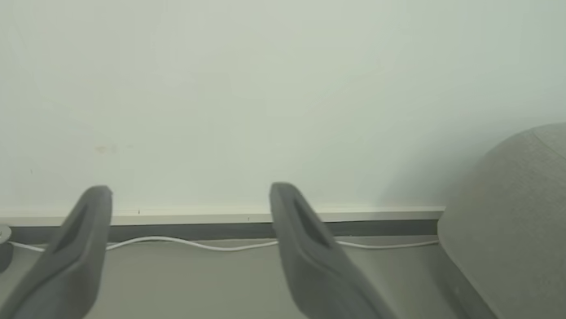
depth of the point at [456, 90] (cm)	73.9
the point at [444, 109] depth (from camera) (cm)	75.6
distance from camera to the point at [515, 49] (cm)	71.6
depth at the point at [467, 309] (cm)	71.5
the point at [10, 200] camera depth (cm)	63.7
